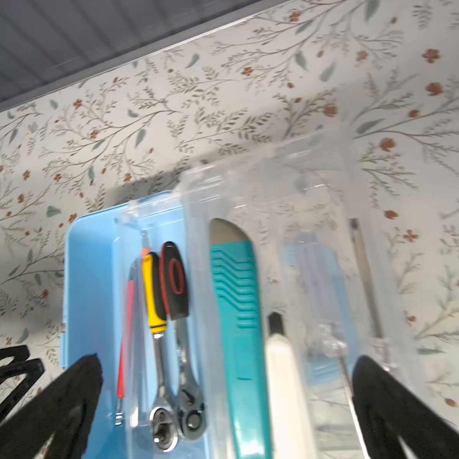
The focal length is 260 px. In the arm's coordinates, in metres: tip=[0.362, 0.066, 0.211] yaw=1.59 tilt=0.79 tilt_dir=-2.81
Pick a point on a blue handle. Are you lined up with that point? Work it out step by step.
Blue handle: at (233, 257)
Going straight down, the gripper lands at: (259, 339)
Gap right in the picture ~ -0.016 m
Gap up in the picture ~ 0.051 m
Picture right, in the arm's axes = (cos(yaw), sin(yaw)) = (cos(1.59), sin(1.59)) = (-0.019, 1.000)
Picture up, in the arm's axes = (-sin(yaw), cos(yaw)) = (-1.000, -0.019)
Move = gap right * picture right + gap up * picture up = -0.016 * (-0.019, 1.000) + 0.051 * (-1.000, -0.019) = (-0.051, -0.017) m
New position = tip + move = (0.362, 0.066) + (-0.051, -0.017) = (0.311, 0.049) m
Length of the move = sqrt((-0.051)**2 + (-0.017)**2) = 0.054 m
Lined up (within 0.02 m)? 0.054 >= 0.02, so no
